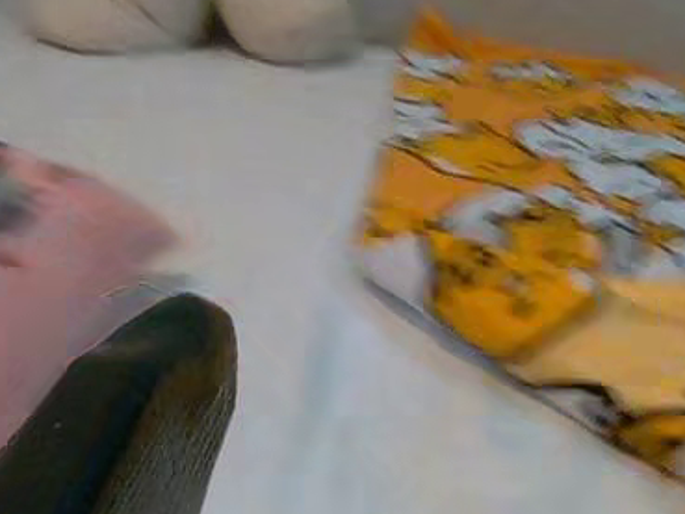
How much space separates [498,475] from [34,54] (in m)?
0.935

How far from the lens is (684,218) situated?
0.637m

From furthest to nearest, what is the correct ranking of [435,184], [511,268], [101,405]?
1. [435,184]
2. [511,268]
3. [101,405]

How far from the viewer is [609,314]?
42.5cm

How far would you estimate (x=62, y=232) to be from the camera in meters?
0.389

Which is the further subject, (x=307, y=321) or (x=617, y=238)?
(x=617, y=238)

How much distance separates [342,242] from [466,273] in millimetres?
153

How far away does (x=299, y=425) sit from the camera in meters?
0.400

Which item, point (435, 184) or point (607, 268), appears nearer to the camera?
point (607, 268)

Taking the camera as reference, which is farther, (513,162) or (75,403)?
(513,162)

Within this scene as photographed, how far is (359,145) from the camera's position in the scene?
2.629ft

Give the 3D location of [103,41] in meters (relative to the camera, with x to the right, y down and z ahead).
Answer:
(-0.329, -0.298, 1.089)

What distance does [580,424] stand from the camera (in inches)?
15.66

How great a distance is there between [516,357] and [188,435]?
1.174ft

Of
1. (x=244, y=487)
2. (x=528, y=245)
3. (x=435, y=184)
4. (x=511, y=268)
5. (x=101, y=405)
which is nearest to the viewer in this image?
(x=101, y=405)

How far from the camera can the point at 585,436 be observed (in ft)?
1.276

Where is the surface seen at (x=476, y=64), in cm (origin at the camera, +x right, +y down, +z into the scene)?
(19.8, -28.6, 110.9)

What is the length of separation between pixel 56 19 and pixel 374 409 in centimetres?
89.5

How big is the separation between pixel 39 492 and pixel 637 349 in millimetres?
387

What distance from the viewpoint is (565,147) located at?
80.1 centimetres

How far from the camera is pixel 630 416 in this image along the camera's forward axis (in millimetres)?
376

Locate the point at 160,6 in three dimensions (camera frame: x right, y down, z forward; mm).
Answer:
(-256, -355, 1107)
